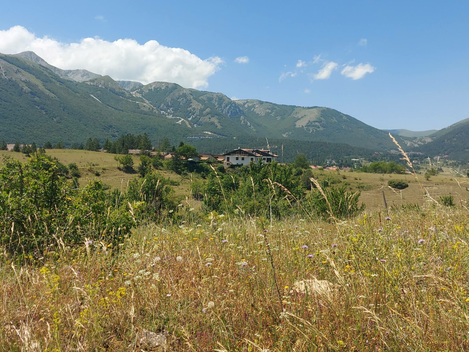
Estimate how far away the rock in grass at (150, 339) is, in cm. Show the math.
Edge pixels: (137, 337), (166, 342)
Real span ≈ 25.0 cm
Span in the image = √((166 − 137)² + (342 − 337)²) = 29 px
Focal length ≈ 320 px
Depth = focal length × real span / span in the image = 320 × 25.0 / 29 = 275.9 cm
